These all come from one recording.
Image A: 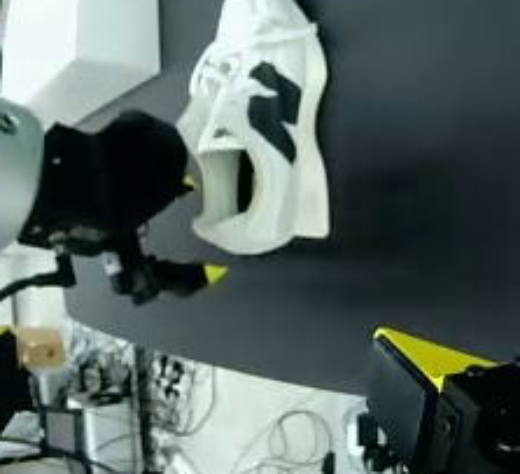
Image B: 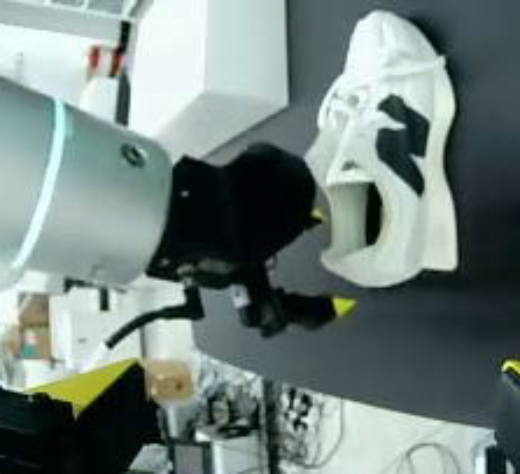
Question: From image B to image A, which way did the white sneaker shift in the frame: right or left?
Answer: Left.

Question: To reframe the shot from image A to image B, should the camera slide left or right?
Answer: Left.

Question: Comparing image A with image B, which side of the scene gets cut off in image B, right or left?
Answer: Right.

